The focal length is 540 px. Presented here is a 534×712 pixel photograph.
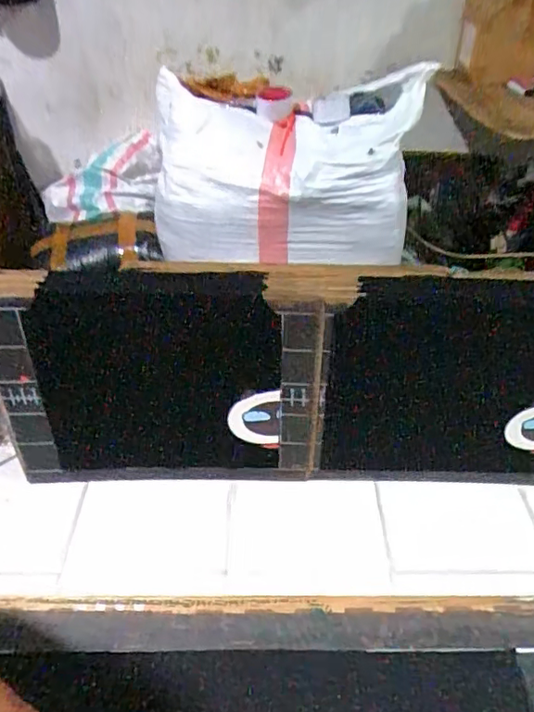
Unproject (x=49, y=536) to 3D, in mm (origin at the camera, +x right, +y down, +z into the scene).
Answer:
(-663, 550, 1651)

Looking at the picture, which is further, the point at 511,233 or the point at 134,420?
the point at 511,233

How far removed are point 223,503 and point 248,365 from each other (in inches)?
18.20

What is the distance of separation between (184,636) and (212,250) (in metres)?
0.978

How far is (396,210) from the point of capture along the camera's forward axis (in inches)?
47.80

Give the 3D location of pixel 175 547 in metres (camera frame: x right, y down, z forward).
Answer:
(-0.276, 0.579, 1.639)

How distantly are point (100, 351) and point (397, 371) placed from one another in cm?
75.1

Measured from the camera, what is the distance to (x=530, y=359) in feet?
4.253

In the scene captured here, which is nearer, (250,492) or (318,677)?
(318,677)

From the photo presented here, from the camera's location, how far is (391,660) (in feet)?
1.513

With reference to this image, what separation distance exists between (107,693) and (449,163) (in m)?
1.689

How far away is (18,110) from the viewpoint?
1.779 meters

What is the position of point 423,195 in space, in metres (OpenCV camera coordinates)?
(0.501, -0.516, 1.737)

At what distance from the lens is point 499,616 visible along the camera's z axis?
0.489 m

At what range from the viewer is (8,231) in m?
1.506

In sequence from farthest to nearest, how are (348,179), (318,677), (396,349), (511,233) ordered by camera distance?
(511,233)
(396,349)
(348,179)
(318,677)

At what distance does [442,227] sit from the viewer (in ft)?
5.709

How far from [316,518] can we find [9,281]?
3.424 ft

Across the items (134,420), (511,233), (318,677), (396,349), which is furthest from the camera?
(511,233)

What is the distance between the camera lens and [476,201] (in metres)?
1.613

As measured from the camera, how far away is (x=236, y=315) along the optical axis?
129.4cm

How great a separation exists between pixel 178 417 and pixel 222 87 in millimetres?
806

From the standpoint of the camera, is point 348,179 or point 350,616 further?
point 348,179
